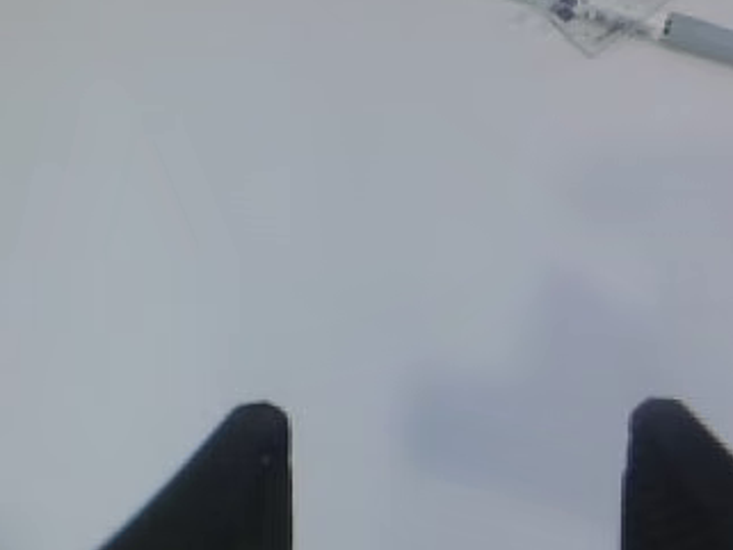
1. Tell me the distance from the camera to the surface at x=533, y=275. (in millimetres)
That's 367 mm.
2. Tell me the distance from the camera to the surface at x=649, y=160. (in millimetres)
That's 383 mm.
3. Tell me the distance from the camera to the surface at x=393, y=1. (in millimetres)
That's 408 mm.
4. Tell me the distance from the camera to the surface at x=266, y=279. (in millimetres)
That's 366 mm.
